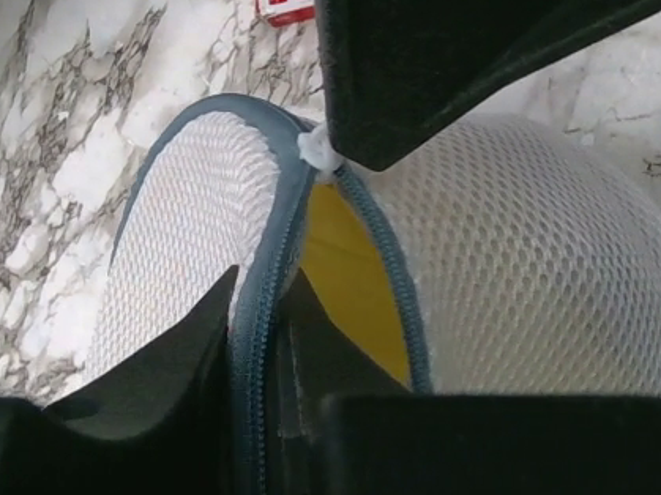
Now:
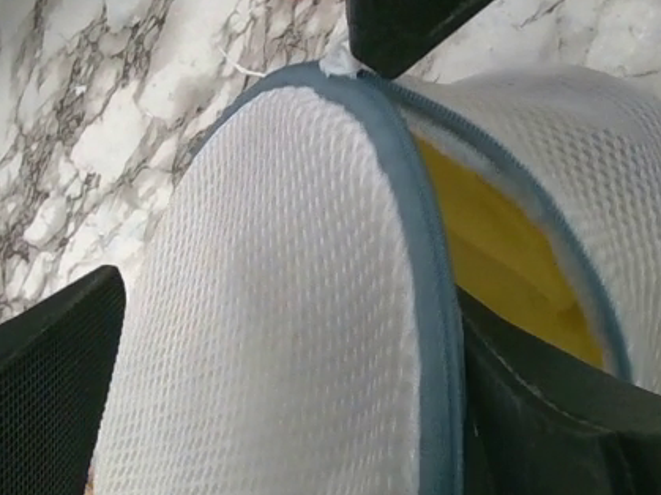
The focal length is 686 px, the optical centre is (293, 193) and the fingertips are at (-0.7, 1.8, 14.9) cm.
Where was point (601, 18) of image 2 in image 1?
[592, 58]
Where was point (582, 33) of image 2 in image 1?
[573, 73]
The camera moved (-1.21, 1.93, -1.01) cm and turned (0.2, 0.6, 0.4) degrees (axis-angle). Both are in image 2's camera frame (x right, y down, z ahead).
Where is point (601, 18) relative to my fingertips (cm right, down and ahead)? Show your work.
Match in image 1: (592, 58)
Lens distortion: small
Corrected for the turn = (592, 58) rotated by (-0.2, -0.6, -0.4) degrees = (582, 59)
Parallax in y = 59 − 18 = 41 px
Pixels from centre = 59 − 193 = -134 px
Depth = (focal length × move down − pixels from centre × move ahead) / parallax = (686 × 1.93 − (-134) × (-1.01)) / 41 = (1323.98 − 135.34) / 41 = 1188.64 / 41 = 29.0 cm
Right of the camera ≈ 13.2 cm
Down from the camera ≈ -7.5 cm
From the fingertips = (right, down, depth) − fingertips = (13.2, -7.5, 29.0) − (-0.7, 1.8, 14.9) = (13.9, -9.3, 14.1) cm
Between the fingers? no
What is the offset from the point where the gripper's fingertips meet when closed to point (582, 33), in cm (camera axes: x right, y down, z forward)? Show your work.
Match in image 1: (573, 73)
Lens distortion: small
Corrected for the turn = (573, 73) rotated by (-0.2, -0.6, -0.4) degrees = (564, 74)
Parallax in y = 74 − 33 = 41 px
Pixels from centre = 74 − 193 = -119 px
Depth = (focal length × move down − pixels from centre × move ahead) / parallax = (686 × 1.93 − (-119) × (-1.01)) / 41 = (1323.98 − 120.19) / 41 = 1203.79 / 41 = 29.4 cm
Right of the camera ≈ 12.5 cm
Down from the camera ≈ -6.9 cm
From the fingertips = (right, down, depth) − fingertips = (12.5, -6.9, 29.4) − (-0.7, 1.8, 14.9) = (13.2, -8.7, 14.5) cm
Between the fingers? no
